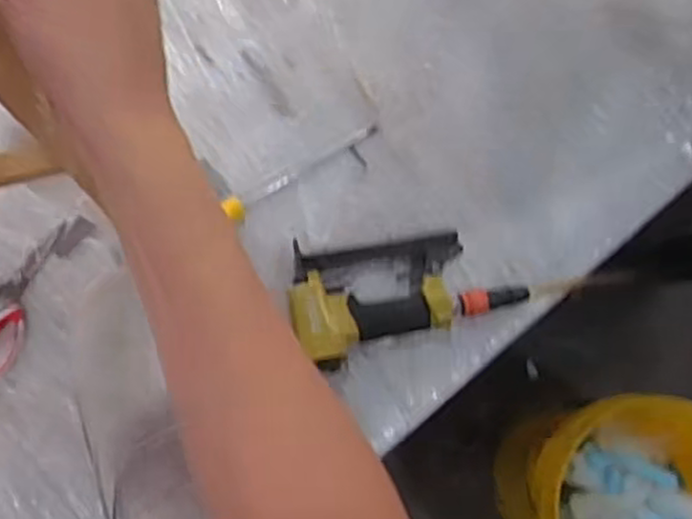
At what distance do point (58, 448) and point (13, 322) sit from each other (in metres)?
0.137

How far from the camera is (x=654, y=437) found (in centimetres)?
113.6

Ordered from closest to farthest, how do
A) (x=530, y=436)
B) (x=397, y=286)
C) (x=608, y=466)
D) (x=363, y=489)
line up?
(x=363, y=489)
(x=397, y=286)
(x=608, y=466)
(x=530, y=436)

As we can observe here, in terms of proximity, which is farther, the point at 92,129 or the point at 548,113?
the point at 548,113

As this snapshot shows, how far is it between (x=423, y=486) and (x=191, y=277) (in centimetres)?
120.9

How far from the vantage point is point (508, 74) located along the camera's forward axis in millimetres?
876

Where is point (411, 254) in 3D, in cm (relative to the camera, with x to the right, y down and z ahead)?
(7.1, -0.4, 82.4)

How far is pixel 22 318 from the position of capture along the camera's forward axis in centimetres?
75.7

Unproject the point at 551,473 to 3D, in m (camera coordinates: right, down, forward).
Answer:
(0.297, 0.310, 1.082)

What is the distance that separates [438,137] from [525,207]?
125mm

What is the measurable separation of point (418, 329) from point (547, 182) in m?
0.226

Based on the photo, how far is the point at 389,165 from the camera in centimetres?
84.5

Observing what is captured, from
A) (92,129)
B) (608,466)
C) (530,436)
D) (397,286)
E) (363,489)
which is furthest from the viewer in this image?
(530,436)

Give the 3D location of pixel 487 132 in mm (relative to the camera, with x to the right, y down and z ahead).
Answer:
(159, -142, 867)

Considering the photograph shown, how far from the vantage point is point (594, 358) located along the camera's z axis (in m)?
1.360

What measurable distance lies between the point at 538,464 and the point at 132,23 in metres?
0.996

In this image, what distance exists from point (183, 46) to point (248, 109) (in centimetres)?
9.9

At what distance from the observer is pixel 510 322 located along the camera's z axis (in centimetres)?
83.3

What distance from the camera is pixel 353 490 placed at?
342 millimetres

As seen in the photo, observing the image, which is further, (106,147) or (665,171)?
(665,171)

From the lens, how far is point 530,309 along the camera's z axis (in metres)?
0.833

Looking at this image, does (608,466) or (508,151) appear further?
(608,466)

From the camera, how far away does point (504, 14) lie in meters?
0.894
